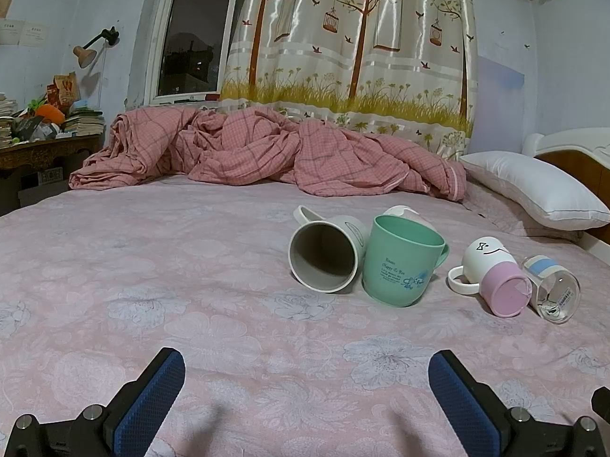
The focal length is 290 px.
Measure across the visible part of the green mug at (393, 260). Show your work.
True span ≈ 7.9 cm
Opposite edges: (366, 251), (432, 273)
Span in the image = √((432 - 366)² + (273 - 251)²) = 70 px
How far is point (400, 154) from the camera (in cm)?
102.6
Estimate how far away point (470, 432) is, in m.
0.06
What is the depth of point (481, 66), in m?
0.97
